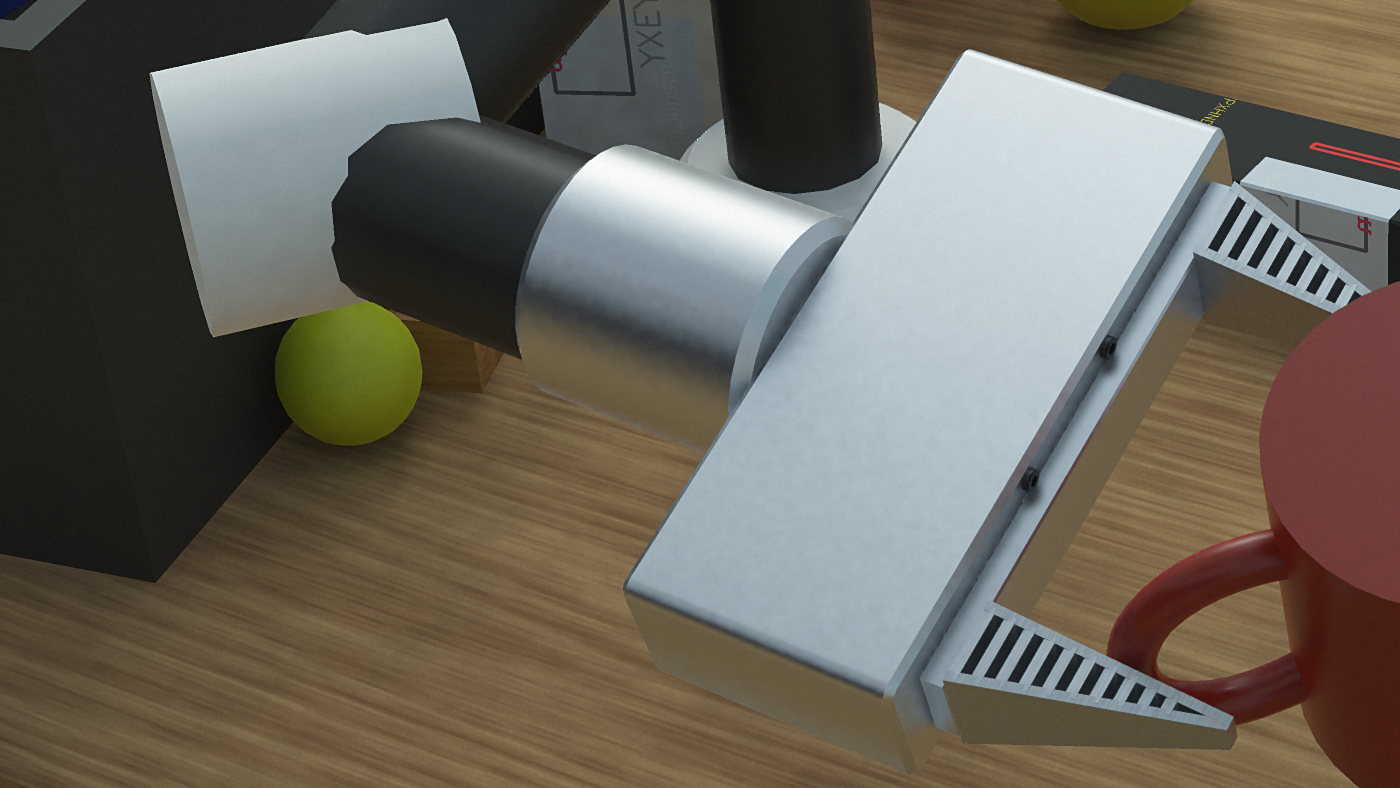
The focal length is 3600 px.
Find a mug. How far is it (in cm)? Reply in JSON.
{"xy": [1312, 550], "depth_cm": 65.4}
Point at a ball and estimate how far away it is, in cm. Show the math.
Pixel: (348, 373)
Opposite edges: (278, 393), (420, 360)
Apparent size = sqrt((420 - 278)**2 + (393 - 360)**2) = 146 px
True size ~ 4.2 cm
Distance = focal length * true size / apparent size = 3600 * 4.2 / 146 = 103.6 cm
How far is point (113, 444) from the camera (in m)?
0.98
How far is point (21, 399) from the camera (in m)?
0.99
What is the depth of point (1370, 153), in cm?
105.5
